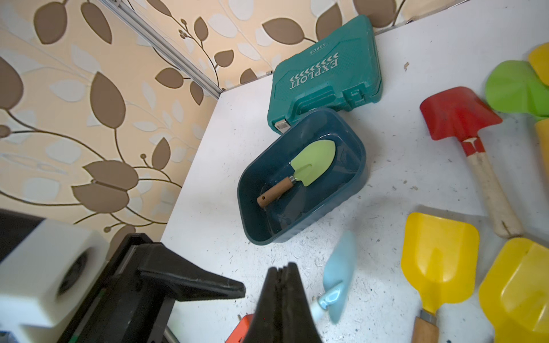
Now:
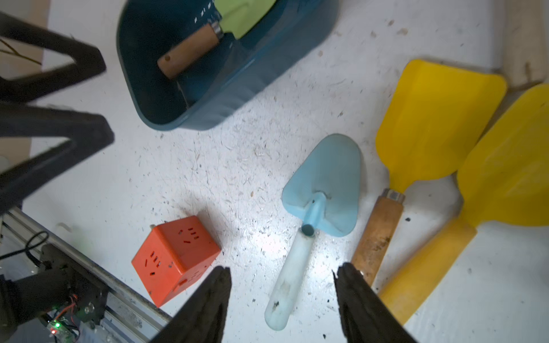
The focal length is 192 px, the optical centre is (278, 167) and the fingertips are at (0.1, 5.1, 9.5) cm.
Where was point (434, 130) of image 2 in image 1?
[447, 263]
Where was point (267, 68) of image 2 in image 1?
[326, 208]
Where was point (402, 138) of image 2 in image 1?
[424, 266]
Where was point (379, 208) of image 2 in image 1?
[417, 328]
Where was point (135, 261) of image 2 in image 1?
out of view
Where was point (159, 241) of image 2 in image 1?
[246, 329]
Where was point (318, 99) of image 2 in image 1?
[360, 227]
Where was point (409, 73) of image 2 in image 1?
[412, 221]
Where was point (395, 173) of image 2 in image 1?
[424, 295]
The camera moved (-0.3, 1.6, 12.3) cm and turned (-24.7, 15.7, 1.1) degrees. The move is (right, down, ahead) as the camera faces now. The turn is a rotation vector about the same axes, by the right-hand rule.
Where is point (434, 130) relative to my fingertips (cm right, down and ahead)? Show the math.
In image 1: (447, 263)
Lens distortion: small
With the camera's turn undone = (447, 263) rotated by (24.7, -15.7, -1.1) degrees = (361, 164)
Disparity in x = 361 - 434 = -73 px
Pixels from centre = 361 - 278 = 83 px
Depth = (focal length · move right - pixels from centre · move ahead) / disparity = (192 · (-0.3) - 83 · 12.3) / (-73) = (-57.6 - 1020.9) / (-73) = -1078.5 / (-73) = 14.8 cm
Right of the camera ≈ 12.0 cm
Down from the camera ≈ -2.6 cm
From the fingertips = (right, down, depth) - fingertips = (12.0, -2.6, 14.8) - (0.1, 5.1, 9.5) = (11.9, -7.7, 5.3) cm
Would the fingertips close on that exact spot? no
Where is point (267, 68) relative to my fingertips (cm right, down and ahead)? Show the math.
In image 1: (326, 208)
Lens distortion: small, but non-square pixels can throw off triangulation
Depth ≈ 18.1 cm
Right of the camera ≈ -1.1 cm
Down from the camera ≈ -8.7 cm
From the fingertips = (right, down, depth) - fingertips = (-1.1, -8.7, 18.1) - (0.1, 5.1, 9.5) = (-1.2, -13.8, 8.6) cm
Would the fingertips close on that exact spot? no
